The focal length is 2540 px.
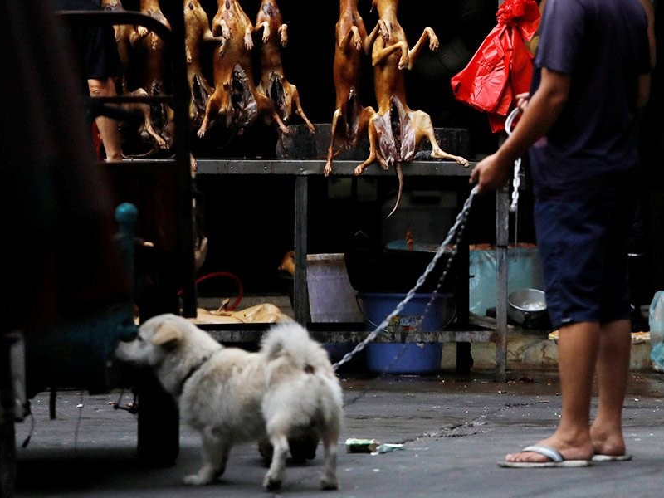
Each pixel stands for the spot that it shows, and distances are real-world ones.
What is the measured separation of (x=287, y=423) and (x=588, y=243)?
1.36 m

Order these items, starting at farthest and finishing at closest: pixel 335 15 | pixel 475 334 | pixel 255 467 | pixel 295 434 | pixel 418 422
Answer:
pixel 335 15 → pixel 475 334 → pixel 418 422 → pixel 255 467 → pixel 295 434

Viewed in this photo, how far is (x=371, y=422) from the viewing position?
13.8 metres

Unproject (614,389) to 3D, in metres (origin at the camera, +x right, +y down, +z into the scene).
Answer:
(1.08, 0.54, 9.72)

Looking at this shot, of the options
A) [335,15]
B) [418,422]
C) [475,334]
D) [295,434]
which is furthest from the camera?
[335,15]

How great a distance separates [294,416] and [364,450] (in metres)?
2.45

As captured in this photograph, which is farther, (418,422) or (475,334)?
(475,334)

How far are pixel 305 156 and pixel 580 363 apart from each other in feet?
31.1

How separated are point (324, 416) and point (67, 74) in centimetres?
530

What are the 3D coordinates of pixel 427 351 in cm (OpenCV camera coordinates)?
(73, 78, 1926)

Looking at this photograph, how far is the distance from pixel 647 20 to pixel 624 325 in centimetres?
120

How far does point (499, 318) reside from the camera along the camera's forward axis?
58.5 ft

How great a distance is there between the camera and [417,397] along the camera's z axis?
16343 millimetres

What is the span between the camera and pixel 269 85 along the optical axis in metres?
19.0

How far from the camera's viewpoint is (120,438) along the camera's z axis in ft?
41.7

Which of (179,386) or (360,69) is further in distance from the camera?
(360,69)

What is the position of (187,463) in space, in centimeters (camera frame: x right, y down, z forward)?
(-61, 92, 1085)

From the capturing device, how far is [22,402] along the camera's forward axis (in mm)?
8690

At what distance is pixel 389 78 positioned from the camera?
18171 millimetres

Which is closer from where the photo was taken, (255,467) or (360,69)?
(255,467)

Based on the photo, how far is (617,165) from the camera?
943 centimetres

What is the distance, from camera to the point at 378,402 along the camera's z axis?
619 inches

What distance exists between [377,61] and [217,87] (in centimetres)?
130
